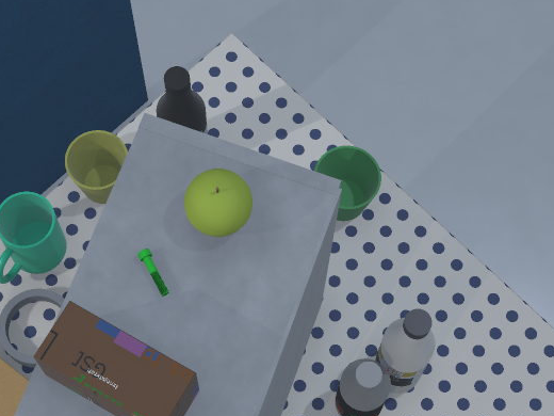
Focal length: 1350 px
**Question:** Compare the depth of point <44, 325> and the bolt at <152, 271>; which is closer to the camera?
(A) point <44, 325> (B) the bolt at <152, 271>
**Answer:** (B)

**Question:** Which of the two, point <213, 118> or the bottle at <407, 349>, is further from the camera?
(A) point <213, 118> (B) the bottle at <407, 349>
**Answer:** (A)

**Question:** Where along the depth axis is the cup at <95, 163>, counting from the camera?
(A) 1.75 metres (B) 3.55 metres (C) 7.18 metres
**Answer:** (A)

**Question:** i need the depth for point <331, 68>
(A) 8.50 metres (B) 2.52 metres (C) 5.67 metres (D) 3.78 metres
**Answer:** (B)

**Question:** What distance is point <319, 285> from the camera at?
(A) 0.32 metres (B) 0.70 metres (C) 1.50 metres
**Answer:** (C)

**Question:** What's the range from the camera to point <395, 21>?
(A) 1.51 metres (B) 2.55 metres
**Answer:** (B)

